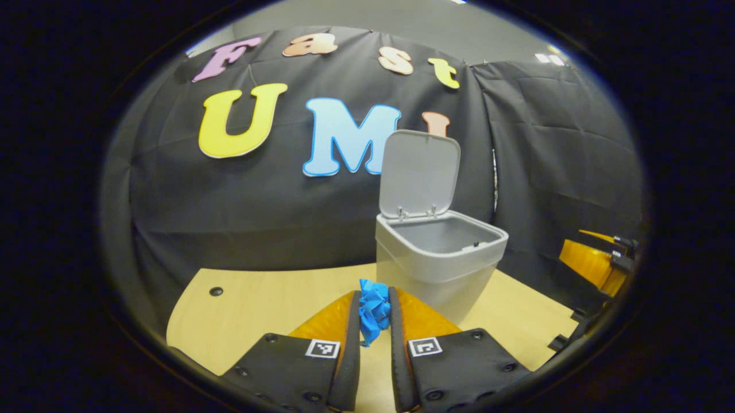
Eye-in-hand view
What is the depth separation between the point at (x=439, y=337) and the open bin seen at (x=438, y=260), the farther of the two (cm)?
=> 15.2 centimetres
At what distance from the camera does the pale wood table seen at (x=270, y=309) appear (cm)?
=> 37.0 centimetres
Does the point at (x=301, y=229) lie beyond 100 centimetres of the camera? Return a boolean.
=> False
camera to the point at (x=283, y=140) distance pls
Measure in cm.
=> 49.7 centimetres
